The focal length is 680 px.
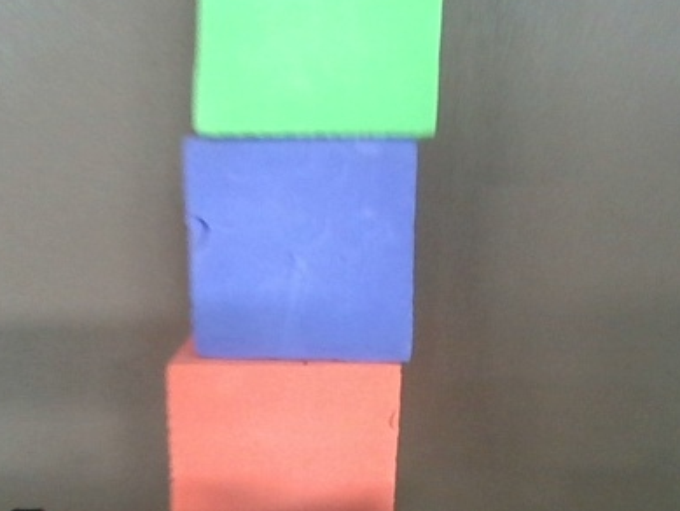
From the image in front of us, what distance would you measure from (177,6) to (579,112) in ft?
0.43

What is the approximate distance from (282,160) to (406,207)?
0.03 meters

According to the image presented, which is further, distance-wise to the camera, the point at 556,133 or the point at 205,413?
the point at 556,133

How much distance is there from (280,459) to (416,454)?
0.08 m

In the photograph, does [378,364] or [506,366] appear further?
[506,366]

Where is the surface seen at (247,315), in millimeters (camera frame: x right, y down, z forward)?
(-24, 16, 175)

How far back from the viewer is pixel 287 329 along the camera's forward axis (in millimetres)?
175

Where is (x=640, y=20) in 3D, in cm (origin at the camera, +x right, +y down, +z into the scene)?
(9.2, -7.2, 21.8)

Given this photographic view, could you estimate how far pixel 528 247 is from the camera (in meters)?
0.23

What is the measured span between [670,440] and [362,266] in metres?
0.14

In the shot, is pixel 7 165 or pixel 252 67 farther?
pixel 7 165

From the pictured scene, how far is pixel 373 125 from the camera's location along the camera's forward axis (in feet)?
0.54

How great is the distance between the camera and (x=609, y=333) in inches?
9.17

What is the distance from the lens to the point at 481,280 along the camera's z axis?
0.754ft

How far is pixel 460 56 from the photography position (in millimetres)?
219

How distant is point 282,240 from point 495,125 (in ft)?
0.29

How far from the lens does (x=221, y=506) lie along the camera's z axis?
176 mm

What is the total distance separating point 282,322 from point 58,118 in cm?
11.0

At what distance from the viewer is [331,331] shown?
0.18 meters

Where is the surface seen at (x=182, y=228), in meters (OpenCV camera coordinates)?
(-0.053, -0.009, 0.226)

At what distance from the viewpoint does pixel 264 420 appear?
0.17 metres
